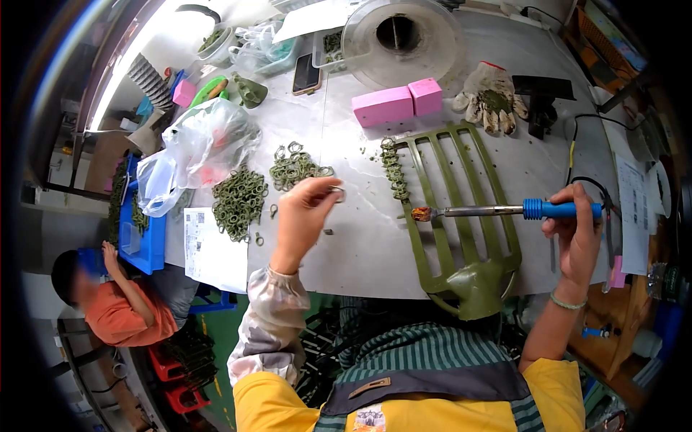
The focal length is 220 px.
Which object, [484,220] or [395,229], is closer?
[484,220]

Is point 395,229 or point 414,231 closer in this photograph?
point 414,231

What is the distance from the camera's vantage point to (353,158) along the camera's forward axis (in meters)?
0.416

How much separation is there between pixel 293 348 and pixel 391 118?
461 millimetres

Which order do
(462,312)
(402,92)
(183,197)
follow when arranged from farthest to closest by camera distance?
1. (183,197)
2. (402,92)
3. (462,312)

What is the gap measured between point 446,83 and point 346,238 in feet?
1.206

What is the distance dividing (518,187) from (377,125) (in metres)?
0.298

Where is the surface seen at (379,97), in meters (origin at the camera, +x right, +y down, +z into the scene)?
(0.040, -0.227, 0.342)

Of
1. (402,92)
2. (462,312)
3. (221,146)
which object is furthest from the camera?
(221,146)

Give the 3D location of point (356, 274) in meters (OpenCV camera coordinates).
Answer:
(0.000, 0.088, 0.397)

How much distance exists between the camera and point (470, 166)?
34.7 cm

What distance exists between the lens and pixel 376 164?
40.6 centimetres

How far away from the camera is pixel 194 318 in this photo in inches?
58.33

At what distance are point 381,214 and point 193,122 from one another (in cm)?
43.7

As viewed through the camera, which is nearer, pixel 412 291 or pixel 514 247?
pixel 514 247

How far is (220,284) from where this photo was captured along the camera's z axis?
467 mm

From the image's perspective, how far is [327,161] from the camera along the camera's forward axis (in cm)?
43.3

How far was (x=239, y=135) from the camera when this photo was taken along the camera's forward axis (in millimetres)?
467

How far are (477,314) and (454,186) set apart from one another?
21.2 cm

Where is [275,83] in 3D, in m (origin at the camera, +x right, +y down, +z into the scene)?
(-0.228, -0.404, 0.502)

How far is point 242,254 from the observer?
1.546 ft

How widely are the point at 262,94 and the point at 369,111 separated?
0.348 meters

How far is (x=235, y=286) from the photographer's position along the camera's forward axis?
45.6 cm
